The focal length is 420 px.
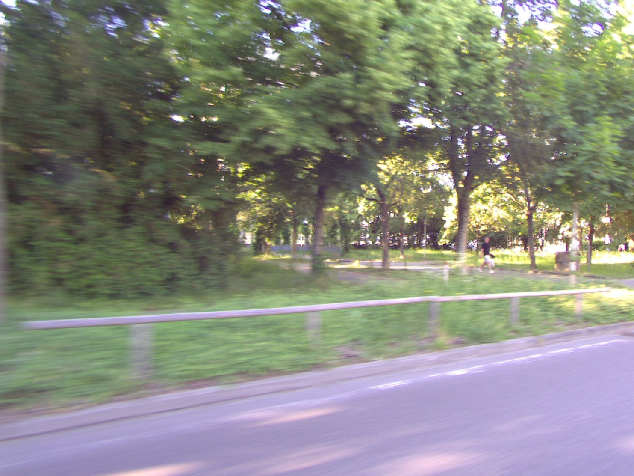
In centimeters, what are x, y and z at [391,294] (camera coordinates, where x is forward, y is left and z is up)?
(824, -150, -108)

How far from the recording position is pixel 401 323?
6.93 m

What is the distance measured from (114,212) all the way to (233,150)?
3622 millimetres

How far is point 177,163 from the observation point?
9620 millimetres

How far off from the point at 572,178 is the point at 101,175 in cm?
1105

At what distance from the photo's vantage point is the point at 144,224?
34.5ft

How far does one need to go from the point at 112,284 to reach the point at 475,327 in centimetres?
767

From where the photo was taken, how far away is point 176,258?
1134 cm

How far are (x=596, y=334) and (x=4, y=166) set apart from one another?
468 inches

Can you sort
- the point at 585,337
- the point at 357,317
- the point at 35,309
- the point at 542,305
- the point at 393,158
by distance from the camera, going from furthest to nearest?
1. the point at 393,158
2. the point at 35,309
3. the point at 542,305
4. the point at 585,337
5. the point at 357,317

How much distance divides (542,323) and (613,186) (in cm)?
439

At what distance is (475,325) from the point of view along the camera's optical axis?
267 inches

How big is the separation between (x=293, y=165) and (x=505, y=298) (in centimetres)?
609

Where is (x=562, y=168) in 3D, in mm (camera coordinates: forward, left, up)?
(8745, -5334, 1441)

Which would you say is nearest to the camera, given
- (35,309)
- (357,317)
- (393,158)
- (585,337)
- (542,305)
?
(357,317)

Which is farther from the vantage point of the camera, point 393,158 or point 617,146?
point 393,158

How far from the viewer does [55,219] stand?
32.5 feet

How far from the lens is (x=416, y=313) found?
7573 mm

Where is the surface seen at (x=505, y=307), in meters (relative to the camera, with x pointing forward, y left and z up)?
(8.08, -3.77, -1.33)

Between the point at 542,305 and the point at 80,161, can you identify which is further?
the point at 80,161

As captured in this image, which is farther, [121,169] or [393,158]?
[393,158]

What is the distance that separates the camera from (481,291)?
8634 millimetres

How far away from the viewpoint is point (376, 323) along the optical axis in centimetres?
705
